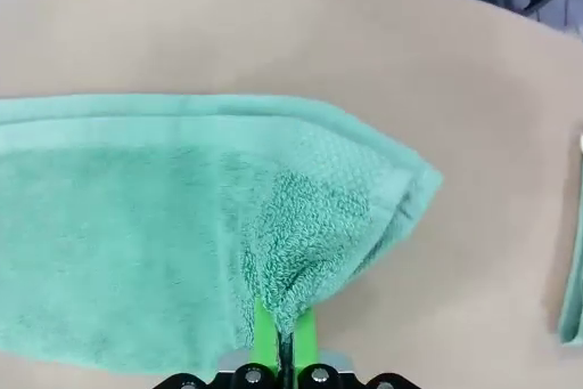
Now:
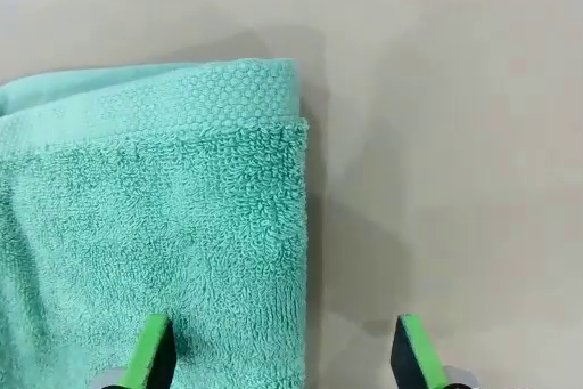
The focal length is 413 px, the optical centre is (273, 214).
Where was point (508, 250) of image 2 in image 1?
hidden
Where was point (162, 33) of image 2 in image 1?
[83, 75]
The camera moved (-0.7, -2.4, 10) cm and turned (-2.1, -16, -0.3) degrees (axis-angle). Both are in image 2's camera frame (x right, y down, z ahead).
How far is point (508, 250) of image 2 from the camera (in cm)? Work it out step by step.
Same point in image 1: hidden, so can't triangulate
Depth: about 13.8 cm
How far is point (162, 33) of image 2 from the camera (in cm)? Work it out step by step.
Same point in image 1: (83, 75)
Lens distortion: too large to triangulate
Depth: about 15.1 cm
